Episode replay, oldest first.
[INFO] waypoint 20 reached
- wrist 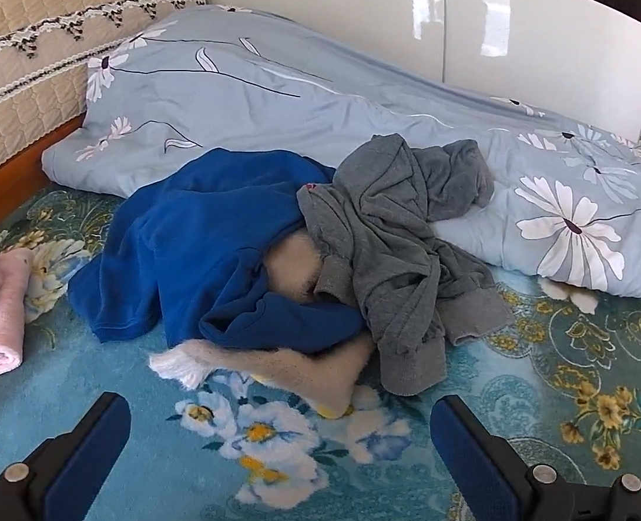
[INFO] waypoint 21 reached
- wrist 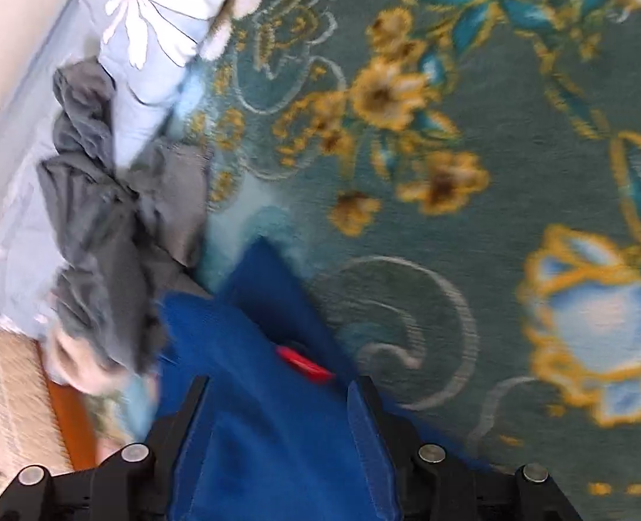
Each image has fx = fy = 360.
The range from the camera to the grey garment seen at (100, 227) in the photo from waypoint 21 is 34.6 centimeters.
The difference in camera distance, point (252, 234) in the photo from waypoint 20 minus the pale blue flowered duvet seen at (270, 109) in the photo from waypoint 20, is -35.1 centimeters.
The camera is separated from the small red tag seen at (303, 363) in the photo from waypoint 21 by 19.1 centimeters.
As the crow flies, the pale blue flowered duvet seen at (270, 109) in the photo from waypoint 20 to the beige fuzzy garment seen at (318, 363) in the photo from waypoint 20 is 58.0 centimeters.
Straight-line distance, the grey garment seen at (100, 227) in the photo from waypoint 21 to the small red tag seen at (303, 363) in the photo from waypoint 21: 29.6 centimeters.
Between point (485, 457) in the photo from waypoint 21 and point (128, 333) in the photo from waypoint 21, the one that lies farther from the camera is point (128, 333) in the photo from waypoint 21.
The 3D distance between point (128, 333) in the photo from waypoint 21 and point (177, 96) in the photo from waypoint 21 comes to 23.3 centimeters.
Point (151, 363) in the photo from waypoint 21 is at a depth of 26.7 centimeters.
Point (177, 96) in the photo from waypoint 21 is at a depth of 31.4 centimeters.
